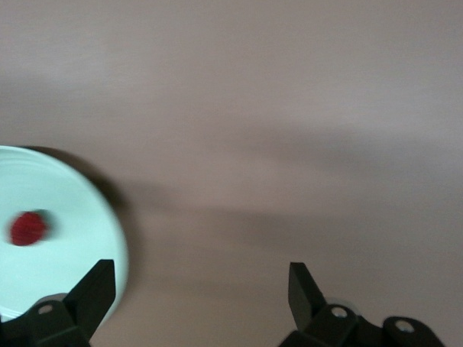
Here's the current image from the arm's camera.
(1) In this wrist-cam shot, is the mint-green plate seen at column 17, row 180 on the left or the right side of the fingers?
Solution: left
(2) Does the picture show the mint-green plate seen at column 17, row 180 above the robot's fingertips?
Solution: yes
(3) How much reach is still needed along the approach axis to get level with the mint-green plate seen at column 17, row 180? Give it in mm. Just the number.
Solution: 104
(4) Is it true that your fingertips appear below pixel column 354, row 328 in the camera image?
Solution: no
